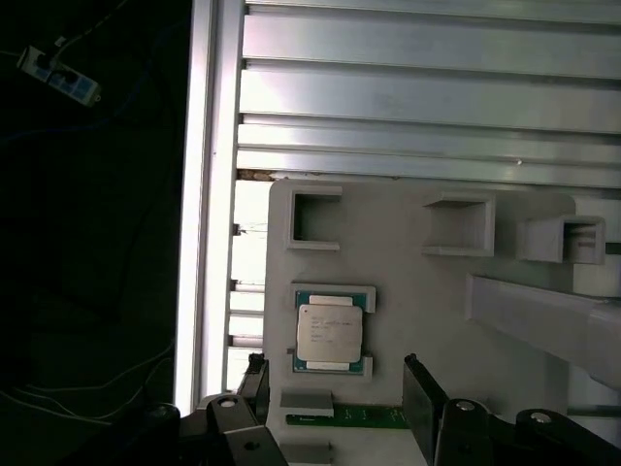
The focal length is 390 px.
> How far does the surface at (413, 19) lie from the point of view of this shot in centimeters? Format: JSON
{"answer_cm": 27.6}
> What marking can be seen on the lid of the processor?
There are lines of small, faint printed or engraved text on it.
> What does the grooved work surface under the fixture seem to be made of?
Bare metal, probably aluminium
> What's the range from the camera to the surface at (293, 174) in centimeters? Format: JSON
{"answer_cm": 27.8}
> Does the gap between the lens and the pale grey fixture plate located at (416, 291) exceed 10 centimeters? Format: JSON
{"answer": true}
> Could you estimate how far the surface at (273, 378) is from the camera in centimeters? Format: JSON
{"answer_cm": 26.9}
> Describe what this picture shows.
A dark two-fingered gripper is positioned over a grey fixture holding a computer processor and a green circuit board, with a metal work surface around it and a dark floor to the left.
